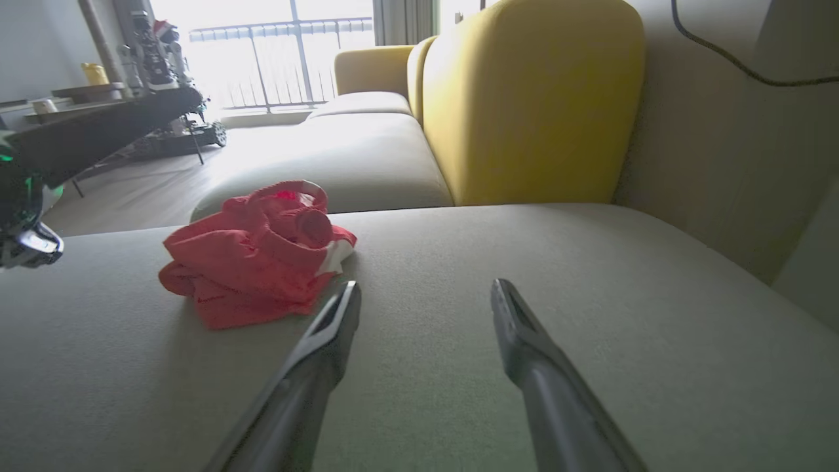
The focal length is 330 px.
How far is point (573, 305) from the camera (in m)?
0.287
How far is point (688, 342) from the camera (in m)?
0.248
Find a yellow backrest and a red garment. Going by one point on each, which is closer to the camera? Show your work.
Yellow backrest: at (534, 71), depth ≈ 51.0 cm
Red garment: at (257, 254), depth ≈ 25.3 cm
Compare the depths: 25.3 < 51.0
Closer: red garment
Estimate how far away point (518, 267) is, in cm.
33.7
